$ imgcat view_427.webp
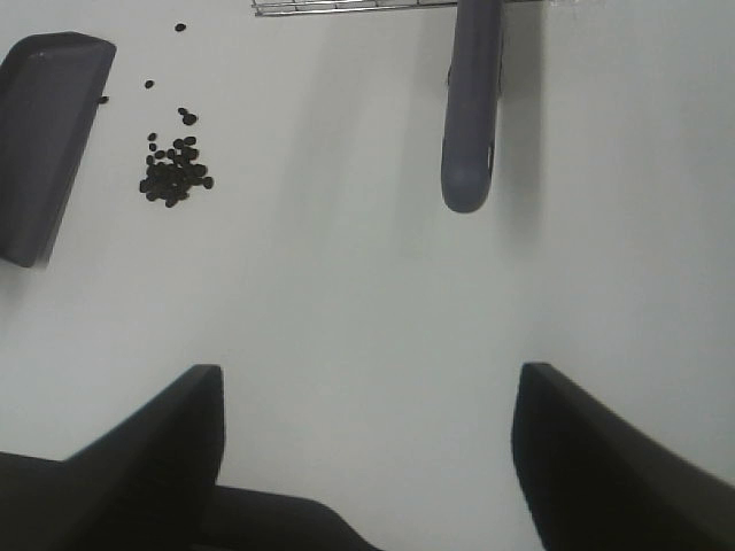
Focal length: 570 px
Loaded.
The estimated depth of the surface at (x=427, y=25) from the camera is 0.491 m.
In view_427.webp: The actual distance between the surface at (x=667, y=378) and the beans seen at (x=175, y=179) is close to 0.401 m.
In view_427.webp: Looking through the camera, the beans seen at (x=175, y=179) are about 0.488 m away.
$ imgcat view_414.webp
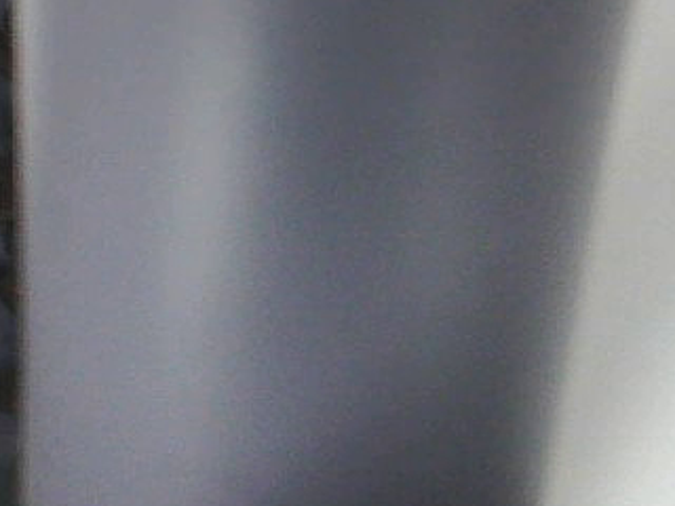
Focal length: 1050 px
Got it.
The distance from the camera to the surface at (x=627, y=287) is 0.211 m.
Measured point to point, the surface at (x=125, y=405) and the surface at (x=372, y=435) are 0.016 m apart.
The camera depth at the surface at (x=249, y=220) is 0.064 m.
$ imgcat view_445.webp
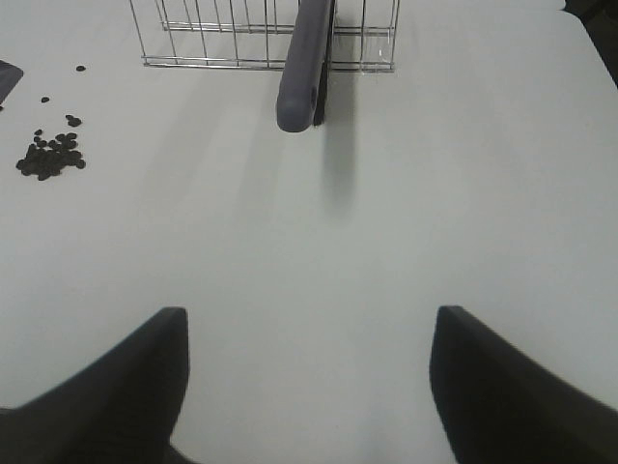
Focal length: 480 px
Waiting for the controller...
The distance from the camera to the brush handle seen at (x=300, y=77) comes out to 0.359 m.
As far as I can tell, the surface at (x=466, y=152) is 0.487 m from the camera.
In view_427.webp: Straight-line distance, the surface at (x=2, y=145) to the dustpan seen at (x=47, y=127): 0.045 m.
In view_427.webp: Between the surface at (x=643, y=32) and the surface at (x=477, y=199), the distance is 0.252 m.
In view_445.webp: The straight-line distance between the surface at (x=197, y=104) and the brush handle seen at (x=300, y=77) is 0.213 m.
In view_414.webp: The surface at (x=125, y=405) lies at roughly 0.069 m from the camera.
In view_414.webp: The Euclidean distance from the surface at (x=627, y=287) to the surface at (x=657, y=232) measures 0.012 m.
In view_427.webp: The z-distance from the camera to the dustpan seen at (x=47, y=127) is 0.524 m.
